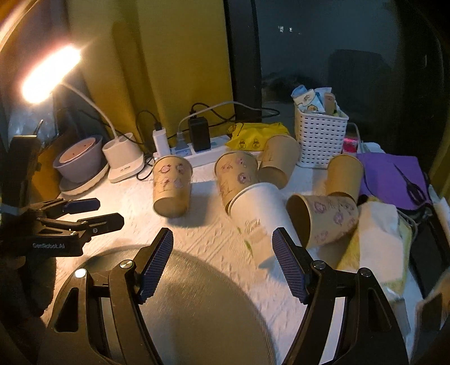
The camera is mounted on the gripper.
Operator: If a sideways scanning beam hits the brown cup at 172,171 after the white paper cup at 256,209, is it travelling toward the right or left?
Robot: Left.
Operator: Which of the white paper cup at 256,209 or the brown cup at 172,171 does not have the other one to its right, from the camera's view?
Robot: The white paper cup.
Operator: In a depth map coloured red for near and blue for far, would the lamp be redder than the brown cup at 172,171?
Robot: No.
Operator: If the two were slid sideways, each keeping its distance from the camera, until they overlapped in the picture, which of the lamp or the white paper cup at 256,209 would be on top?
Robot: The white paper cup.
